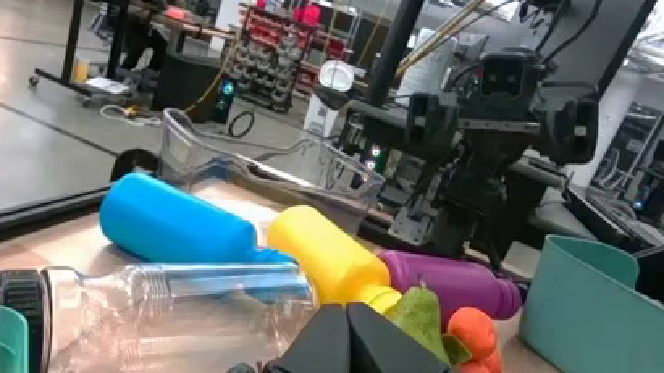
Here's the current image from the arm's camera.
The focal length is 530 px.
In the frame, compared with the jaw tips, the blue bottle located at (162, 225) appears higher.
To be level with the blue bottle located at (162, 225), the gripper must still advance 35 centimetres.
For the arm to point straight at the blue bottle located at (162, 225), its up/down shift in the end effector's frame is 10 centimetres down.
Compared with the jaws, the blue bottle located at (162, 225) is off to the left.
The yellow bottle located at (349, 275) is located 36 centimetres from the end effector's fingertips.
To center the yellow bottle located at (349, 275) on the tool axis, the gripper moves 3 centimetres to the right and 14 centimetres down.
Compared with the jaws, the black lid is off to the left.
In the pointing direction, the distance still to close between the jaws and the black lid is 16 centimetres.
